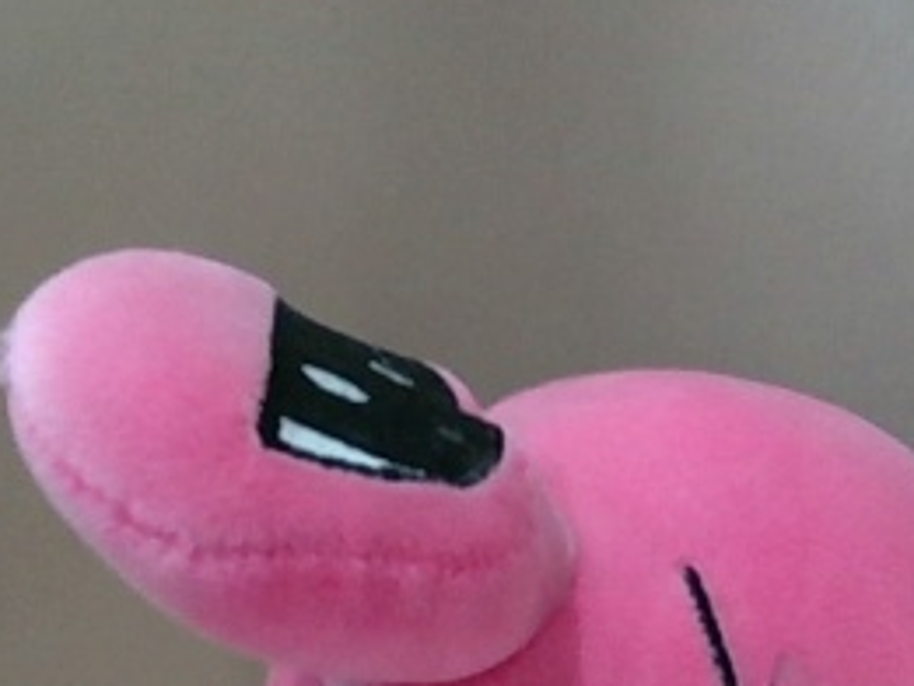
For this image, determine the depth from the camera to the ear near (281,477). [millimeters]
Roughly 155 millimeters
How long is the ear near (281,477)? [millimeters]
Roughly 79 millimeters
